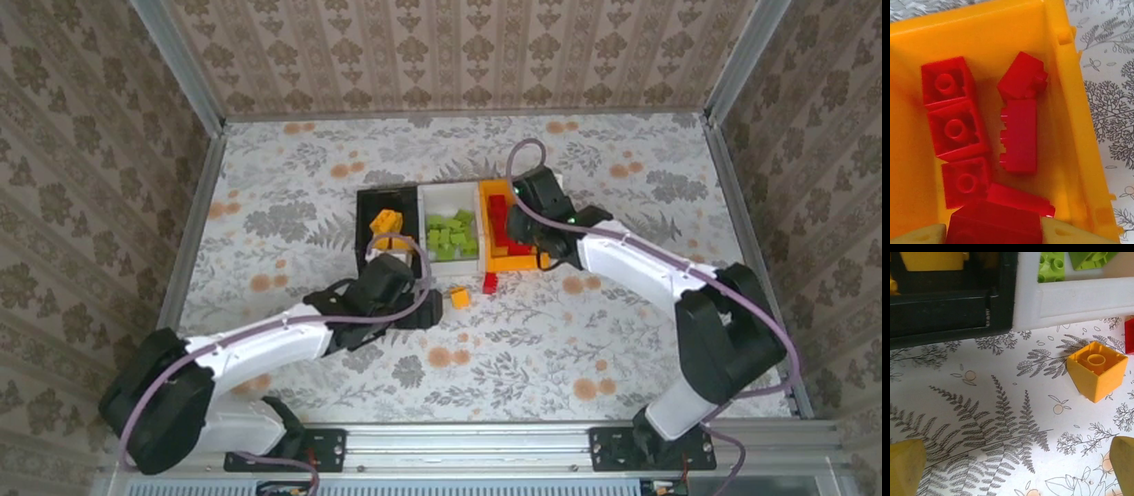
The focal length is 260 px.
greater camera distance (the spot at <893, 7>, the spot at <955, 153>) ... the spot at <893, 7>
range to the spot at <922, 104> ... 189 millimeters
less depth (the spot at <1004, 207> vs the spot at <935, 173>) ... the spot at <1004, 207>
